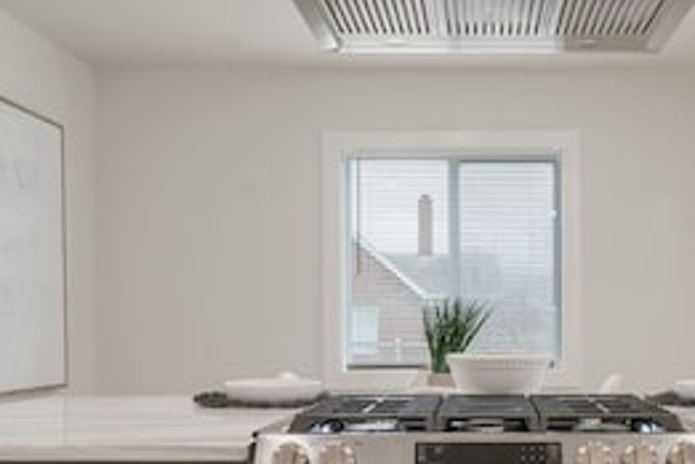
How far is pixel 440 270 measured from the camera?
17.3 feet

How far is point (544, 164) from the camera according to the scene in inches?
206

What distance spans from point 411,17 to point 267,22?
238 centimetres

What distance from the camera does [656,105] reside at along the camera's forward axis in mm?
5063

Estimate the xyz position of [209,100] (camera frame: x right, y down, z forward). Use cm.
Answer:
(-70, -68, 539)

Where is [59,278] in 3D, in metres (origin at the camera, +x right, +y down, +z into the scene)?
(-1.33, 0.23, 4.90)

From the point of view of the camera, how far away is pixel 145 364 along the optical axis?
5.31 meters

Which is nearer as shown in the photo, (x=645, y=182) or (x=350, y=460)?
(x=350, y=460)

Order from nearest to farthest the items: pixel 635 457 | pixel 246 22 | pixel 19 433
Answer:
1. pixel 635 457
2. pixel 19 433
3. pixel 246 22

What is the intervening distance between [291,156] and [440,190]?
0.80 meters

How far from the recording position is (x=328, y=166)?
525 cm

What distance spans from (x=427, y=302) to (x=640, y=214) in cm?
123

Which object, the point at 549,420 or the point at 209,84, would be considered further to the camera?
the point at 209,84

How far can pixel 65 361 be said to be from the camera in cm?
496

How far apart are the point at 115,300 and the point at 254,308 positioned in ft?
2.38

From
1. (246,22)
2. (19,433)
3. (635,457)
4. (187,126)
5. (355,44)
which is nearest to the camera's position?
(635,457)

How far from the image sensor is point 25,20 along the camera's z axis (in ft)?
15.2

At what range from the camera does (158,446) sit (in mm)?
1672

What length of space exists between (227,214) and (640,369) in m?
2.32

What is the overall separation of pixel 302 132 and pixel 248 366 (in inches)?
49.5

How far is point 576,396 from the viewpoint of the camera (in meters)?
2.26

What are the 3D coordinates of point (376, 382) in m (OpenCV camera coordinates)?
(0.16, 0.79, 5.15)
